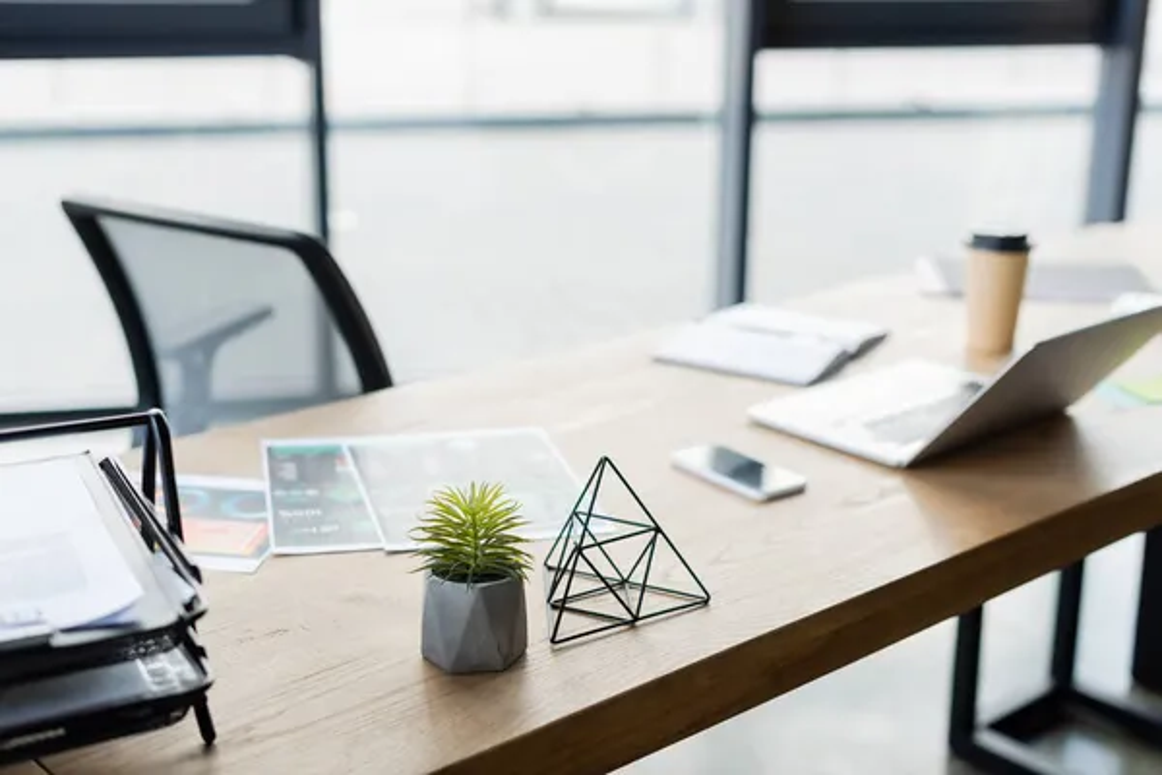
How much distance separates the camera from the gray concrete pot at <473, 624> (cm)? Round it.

The gray concrete pot at <473, 624> sits about 173 cm away.

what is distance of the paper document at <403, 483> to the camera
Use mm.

2106 mm.

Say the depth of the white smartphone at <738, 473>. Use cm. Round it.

About 213 cm from the camera.

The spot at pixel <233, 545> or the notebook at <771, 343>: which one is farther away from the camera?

The notebook at <771, 343> is further.

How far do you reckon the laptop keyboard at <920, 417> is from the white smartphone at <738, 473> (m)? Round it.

Straight line: 0.27 m.

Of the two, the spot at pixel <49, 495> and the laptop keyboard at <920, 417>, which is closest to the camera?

The spot at pixel <49, 495> is the nearer one.

